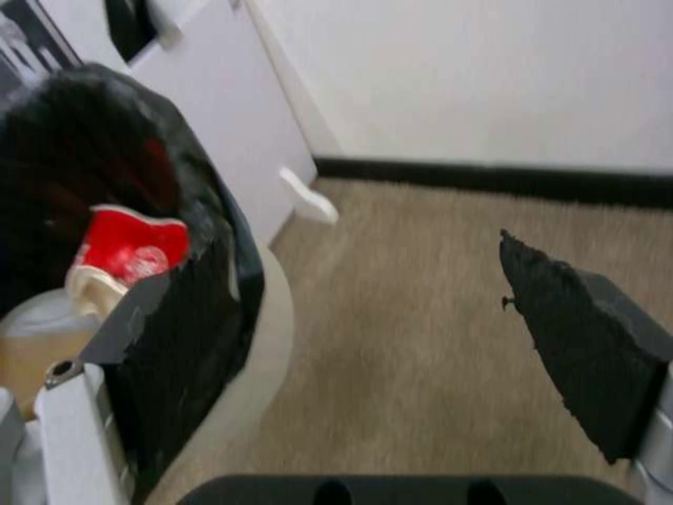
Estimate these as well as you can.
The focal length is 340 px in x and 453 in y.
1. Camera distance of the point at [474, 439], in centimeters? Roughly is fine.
45 centimeters.
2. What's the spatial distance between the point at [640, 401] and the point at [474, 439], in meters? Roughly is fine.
0.43 meters.
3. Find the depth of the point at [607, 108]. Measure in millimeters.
471 millimeters.
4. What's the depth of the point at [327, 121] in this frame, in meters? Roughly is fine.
0.81 meters.
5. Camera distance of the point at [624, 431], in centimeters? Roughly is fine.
8 centimeters.
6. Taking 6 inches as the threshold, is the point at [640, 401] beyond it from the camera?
No.
